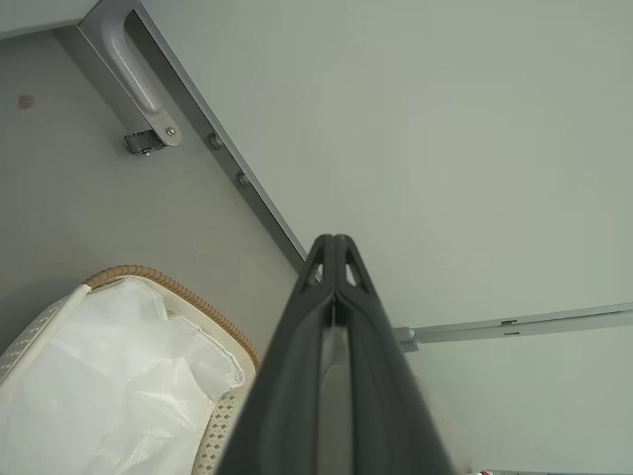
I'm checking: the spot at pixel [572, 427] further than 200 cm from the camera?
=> No.
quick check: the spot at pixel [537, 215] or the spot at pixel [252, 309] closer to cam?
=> The spot at pixel [537, 215].
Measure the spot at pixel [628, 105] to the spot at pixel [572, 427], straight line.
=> 107.0 cm.
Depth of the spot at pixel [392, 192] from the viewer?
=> 63.7 cm.
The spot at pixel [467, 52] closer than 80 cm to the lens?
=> Yes.
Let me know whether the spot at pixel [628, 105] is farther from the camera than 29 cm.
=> Yes.
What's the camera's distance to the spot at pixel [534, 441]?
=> 112.4 cm.
